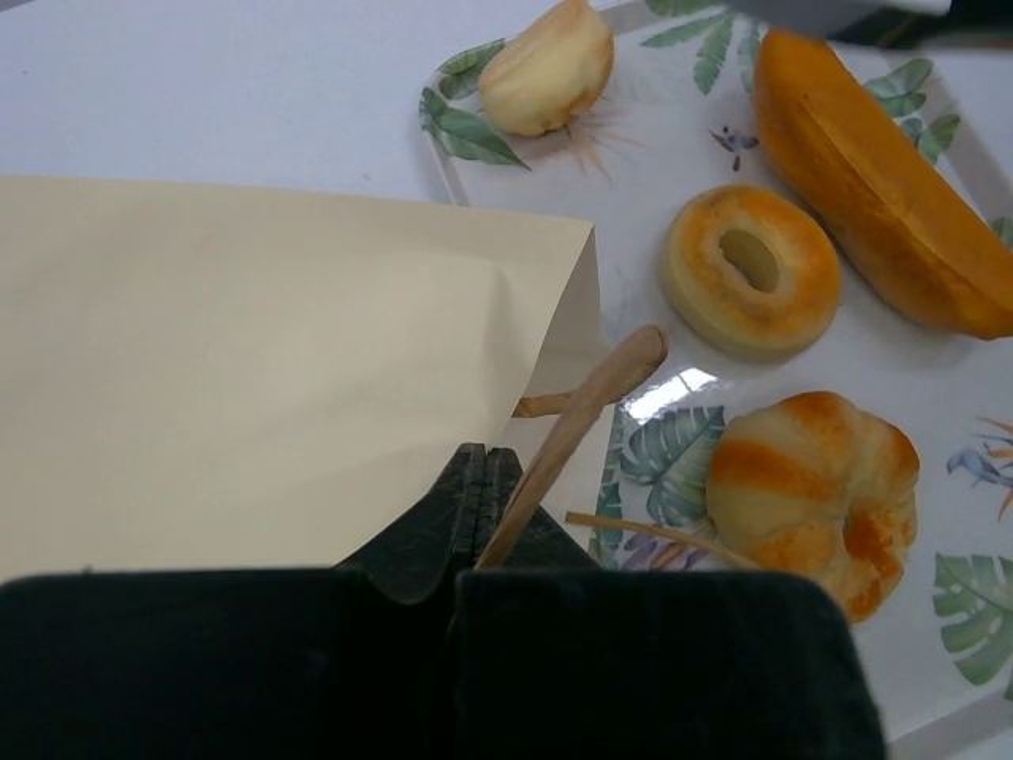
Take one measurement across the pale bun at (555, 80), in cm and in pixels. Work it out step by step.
True span: about 5.4 cm
Edges: (519, 35), (581, 113)
Span in the image = sqrt((581 - 519)^2 + (113 - 35)^2) = 100 px
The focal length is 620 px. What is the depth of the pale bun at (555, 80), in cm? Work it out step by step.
Distance = focal length * true span / span in the image = 620 * 5.4 / 100 = 33.5 cm
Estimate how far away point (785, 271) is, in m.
0.310
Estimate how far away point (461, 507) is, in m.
0.102
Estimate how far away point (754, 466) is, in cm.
28.0
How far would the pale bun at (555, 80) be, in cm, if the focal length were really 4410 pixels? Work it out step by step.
Distance = focal length * true span / span in the image = 4410 * 5.4 / 100 = 238.1 cm
